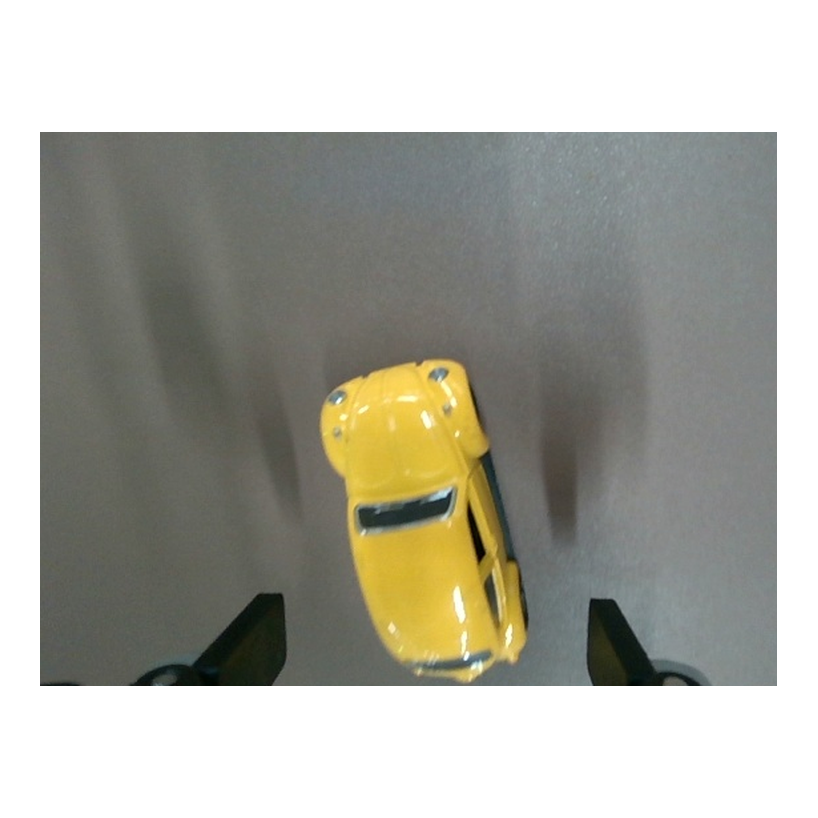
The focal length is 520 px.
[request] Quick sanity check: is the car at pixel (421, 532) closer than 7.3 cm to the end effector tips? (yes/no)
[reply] yes
